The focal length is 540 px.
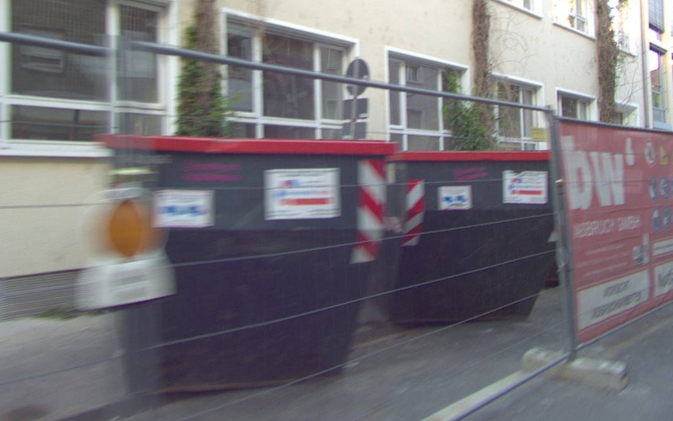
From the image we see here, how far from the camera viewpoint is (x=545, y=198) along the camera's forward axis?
5281 millimetres

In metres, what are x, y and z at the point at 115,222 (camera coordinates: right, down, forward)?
(-1.28, 0.07, 3.05)

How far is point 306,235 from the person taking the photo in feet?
28.4

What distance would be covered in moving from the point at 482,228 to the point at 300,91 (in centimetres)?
671

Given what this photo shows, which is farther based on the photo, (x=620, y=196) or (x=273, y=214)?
(x=620, y=196)

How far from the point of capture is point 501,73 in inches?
504

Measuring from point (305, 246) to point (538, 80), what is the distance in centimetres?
897

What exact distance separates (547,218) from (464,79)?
748 cm

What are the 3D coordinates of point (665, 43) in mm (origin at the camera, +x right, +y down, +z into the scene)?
(12865, -6345, 21662)

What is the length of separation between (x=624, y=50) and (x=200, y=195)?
19.5 metres

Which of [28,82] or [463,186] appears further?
[28,82]

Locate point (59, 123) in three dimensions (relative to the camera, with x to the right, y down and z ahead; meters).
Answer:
(-5.91, -1.78, 11.04)

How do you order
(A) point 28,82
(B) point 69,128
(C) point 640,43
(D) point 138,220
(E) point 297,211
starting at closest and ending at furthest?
(D) point 138,220, (E) point 297,211, (B) point 69,128, (A) point 28,82, (C) point 640,43

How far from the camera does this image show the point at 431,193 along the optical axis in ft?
17.0

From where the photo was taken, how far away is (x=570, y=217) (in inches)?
171

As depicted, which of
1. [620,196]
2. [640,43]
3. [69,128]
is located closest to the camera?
[620,196]

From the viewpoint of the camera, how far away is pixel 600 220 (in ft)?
15.6

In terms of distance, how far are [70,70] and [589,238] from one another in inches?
393

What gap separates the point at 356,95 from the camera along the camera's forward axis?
8793mm

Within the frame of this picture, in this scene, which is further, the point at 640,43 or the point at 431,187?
the point at 640,43

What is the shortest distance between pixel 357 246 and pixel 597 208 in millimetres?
3456

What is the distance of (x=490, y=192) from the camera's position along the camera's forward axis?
5.29m

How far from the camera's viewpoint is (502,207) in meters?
5.31
